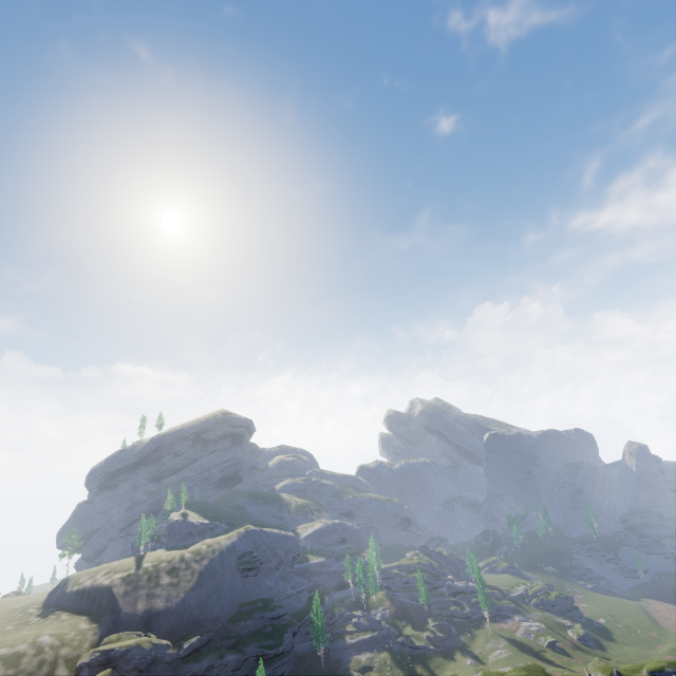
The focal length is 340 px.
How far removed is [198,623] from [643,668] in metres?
83.5

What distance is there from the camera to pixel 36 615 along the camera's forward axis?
78.3m

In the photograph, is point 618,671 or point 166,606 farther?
point 166,606

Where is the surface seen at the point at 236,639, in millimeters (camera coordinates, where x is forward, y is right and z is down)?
(78625, -23710, 70148)

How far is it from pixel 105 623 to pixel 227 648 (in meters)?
27.3

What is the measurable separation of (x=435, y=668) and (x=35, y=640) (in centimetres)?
8460

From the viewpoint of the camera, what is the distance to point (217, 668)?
71000mm

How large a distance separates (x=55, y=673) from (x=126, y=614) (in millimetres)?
14153

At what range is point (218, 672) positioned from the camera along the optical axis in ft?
233

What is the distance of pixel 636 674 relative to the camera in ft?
149

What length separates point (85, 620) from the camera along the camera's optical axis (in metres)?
74.4

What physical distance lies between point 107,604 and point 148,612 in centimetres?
1050

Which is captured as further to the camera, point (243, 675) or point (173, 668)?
point (243, 675)

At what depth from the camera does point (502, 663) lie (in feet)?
246

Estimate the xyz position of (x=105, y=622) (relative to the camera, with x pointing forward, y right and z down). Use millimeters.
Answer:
(73750, -50818, 62111)

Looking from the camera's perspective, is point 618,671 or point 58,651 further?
point 58,651

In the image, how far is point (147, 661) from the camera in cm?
6512

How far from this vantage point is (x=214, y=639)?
257 feet

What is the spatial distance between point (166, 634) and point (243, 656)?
17.6m

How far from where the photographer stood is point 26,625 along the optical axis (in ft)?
240

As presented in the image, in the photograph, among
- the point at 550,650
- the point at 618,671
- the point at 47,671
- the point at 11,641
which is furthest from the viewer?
the point at 550,650

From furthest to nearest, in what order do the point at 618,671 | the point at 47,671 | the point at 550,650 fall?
the point at 550,650
the point at 47,671
the point at 618,671

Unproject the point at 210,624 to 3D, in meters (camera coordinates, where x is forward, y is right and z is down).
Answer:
(79.50, -29.94, 67.45)
